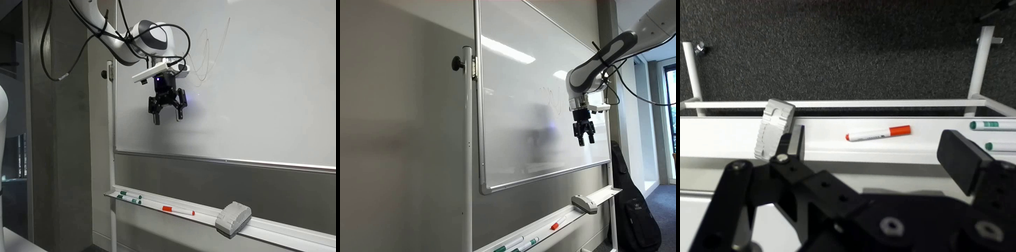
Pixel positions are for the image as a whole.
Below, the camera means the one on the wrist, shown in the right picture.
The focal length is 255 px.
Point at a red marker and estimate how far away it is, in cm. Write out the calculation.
Position in the image: (878, 133)
Opposite edges: (845, 138), (911, 129)
Span in the image = sqrt((911 - 845)^2 + (138 - 129)^2) = 67 px
True span ≈ 13.4 cm
Depth = focal length * true span / span in the image = 255 * 13.4 / 67 = 51.0 cm
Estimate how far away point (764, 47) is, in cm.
117.5
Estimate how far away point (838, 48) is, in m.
1.119
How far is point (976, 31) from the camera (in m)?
1.014
